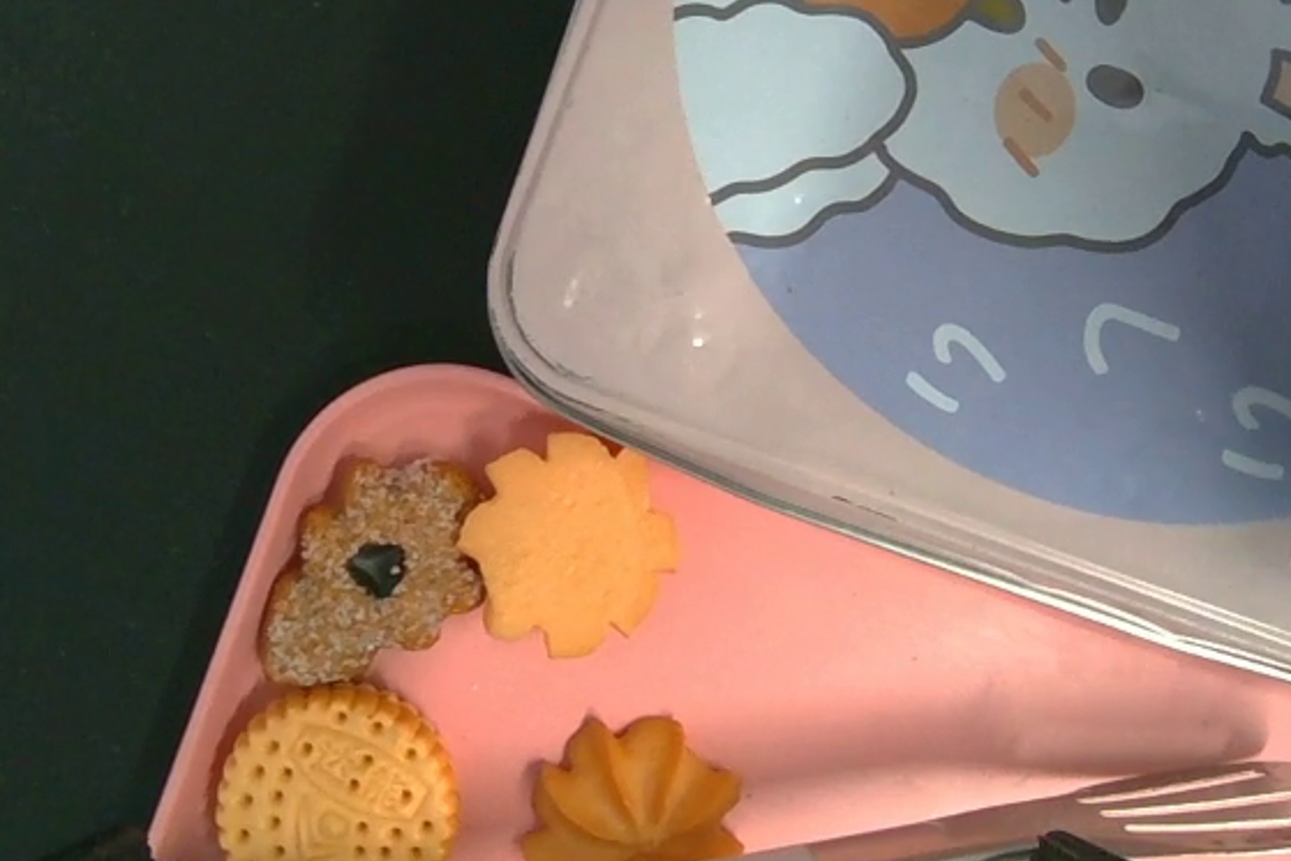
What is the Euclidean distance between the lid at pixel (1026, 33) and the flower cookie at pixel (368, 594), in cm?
15.8 centimeters
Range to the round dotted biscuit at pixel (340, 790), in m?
0.199 meters
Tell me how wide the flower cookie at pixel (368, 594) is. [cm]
3.9 centimeters
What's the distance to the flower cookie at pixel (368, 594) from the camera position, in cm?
20.1 centimeters
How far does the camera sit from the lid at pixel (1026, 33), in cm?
16.3 centimeters
